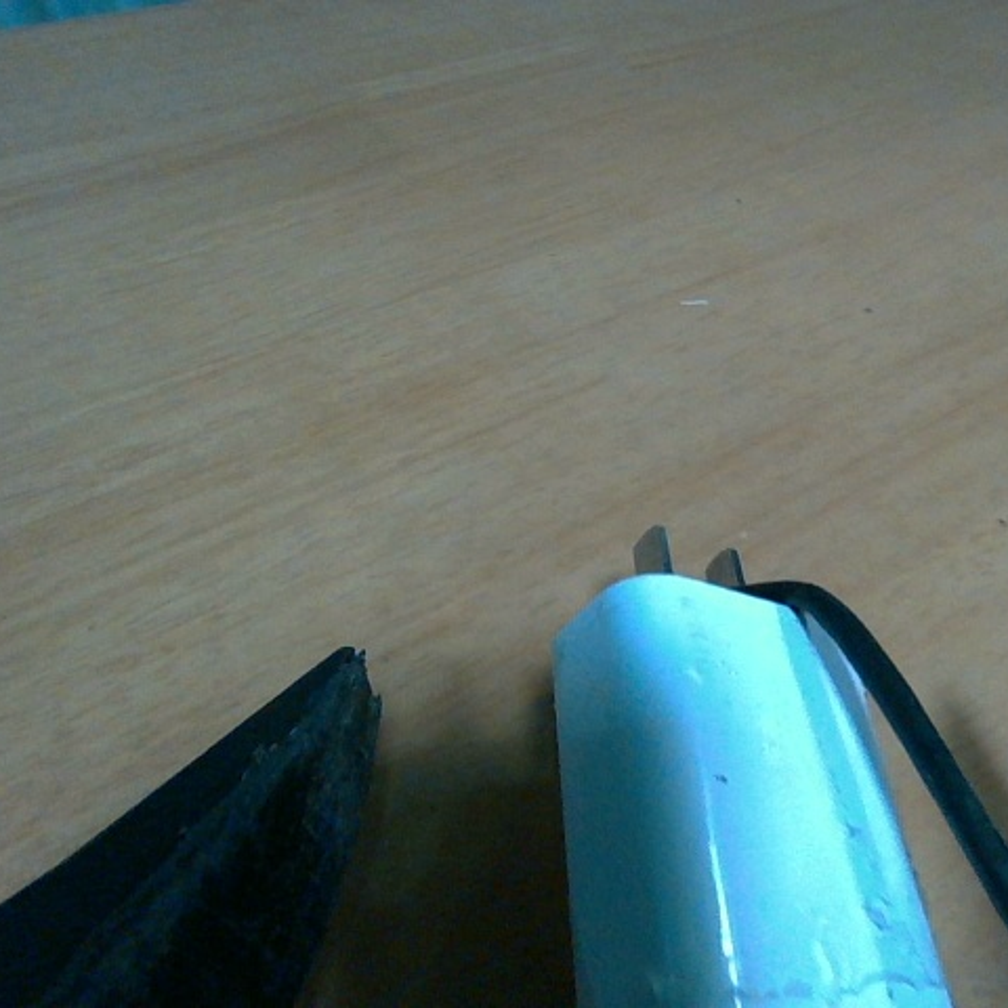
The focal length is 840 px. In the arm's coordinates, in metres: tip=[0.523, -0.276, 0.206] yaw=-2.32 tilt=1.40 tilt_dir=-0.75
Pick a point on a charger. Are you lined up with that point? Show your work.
Charger: at (723, 807)
Where the gripper would land if it went straight down: (700, 692)
Error right in the image ≈ 0.000 m
Error up in the image ≈ -0.021 m
Image right, in the arm's axes = (cos(yaw), sin(yaw)) = (cos(-2.32), sin(-2.32)) = (-0.681, -0.732)
Image up, in the arm's axes = (-sin(yaw), cos(yaw)) = (0.732, -0.681)
Move = error right × image right + error up × image up = 0.000 × (-0.681, -0.732) + (-0.021) × (0.732, -0.681) = (-0.015, 0.014) m
New position = tip + move = (0.523, -0.276) + (-0.015, 0.014) = (0.508, -0.262) m
Length of the move = √((-0.015)² + 0.014²) = 0.021 m
Lined up (within 0.02 m)? 0.021 ≥ 0.02, so no
